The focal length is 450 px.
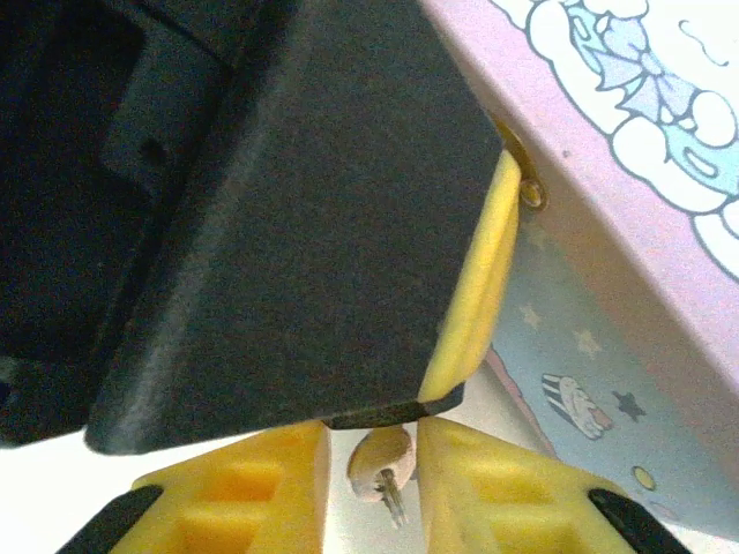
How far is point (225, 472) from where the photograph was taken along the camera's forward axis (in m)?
0.071

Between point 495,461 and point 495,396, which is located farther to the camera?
point 495,396

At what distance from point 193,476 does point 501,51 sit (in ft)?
0.274

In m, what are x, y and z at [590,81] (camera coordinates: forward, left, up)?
(0.075, -0.038, 0.032)

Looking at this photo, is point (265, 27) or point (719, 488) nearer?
point (265, 27)

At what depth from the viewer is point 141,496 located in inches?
2.45

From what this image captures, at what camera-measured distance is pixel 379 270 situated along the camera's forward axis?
5.3 centimetres

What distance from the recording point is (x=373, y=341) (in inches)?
2.11

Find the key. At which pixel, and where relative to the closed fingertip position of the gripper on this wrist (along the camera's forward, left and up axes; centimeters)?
[385,468], offset (-0.1, -0.2, -0.5)

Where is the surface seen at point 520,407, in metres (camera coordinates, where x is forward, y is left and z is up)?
(0.141, -0.048, -0.042)

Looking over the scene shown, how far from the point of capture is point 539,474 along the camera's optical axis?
0.224 feet

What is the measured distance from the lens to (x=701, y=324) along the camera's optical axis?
2.54 inches

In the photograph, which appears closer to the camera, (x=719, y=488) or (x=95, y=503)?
(x=719, y=488)

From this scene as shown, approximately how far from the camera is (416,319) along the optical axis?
2.24 inches

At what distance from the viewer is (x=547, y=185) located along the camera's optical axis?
0.075 m

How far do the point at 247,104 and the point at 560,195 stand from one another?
0.052 m

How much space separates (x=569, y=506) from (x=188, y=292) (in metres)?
0.056

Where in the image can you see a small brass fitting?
(531,193)

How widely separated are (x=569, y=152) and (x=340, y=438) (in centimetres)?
10.6
